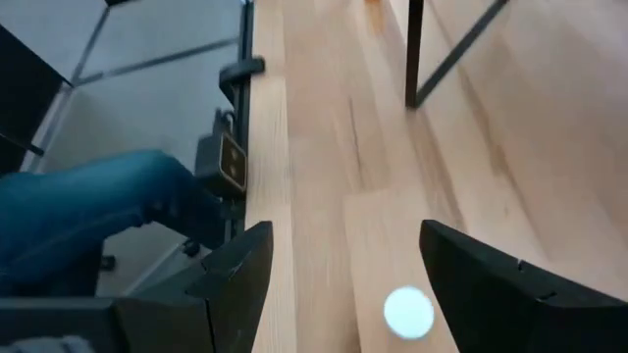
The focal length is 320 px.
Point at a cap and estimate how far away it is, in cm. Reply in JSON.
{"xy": [409, 313], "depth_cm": 16.9}
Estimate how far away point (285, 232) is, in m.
0.277
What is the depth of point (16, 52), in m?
1.748
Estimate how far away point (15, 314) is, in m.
0.034
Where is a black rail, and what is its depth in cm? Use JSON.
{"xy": [242, 106], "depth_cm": 36.5}
